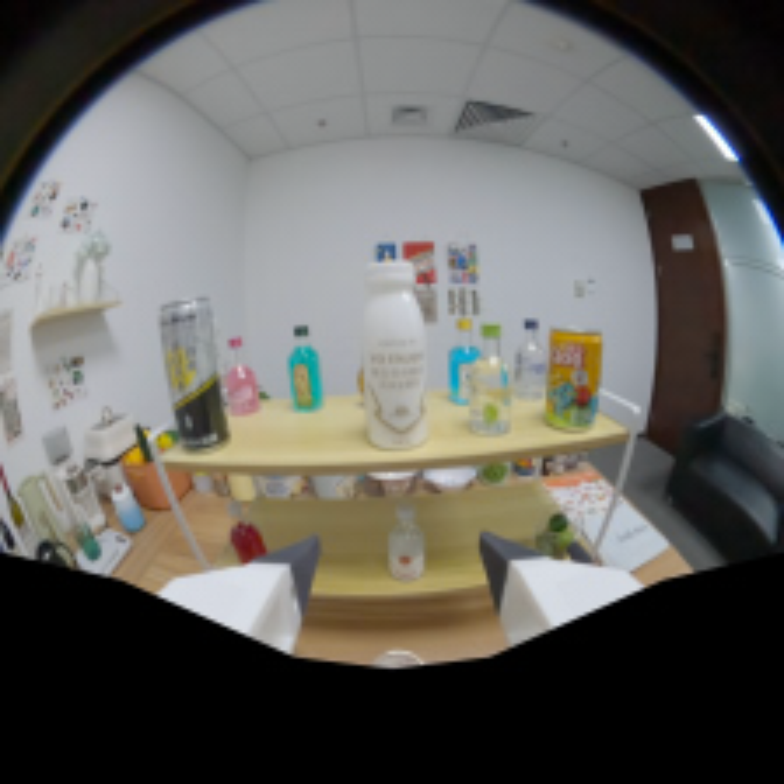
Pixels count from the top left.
depth to the dark can at pixel column 187, row 323 = 22 centimeters.
point-to-point distance the white plastic bottle at pixel column 393, row 337–the dark can at pixel column 187, row 323 = 18 centimeters.
real distance the teal bottle at pixel column 302, row 362 to the orange can at pixel column 575, row 355 = 28 centimeters.
d(the pink bottle at pixel column 239, row 383, the blue bottle at pixel column 463, row 355) = 27 centimeters.
camera range to the white plastic bottle at pixel column 393, row 337 = 22 centimeters.
gripper opening for the white plastic bottle at pixel column 393, row 337 = 5 centimeters.
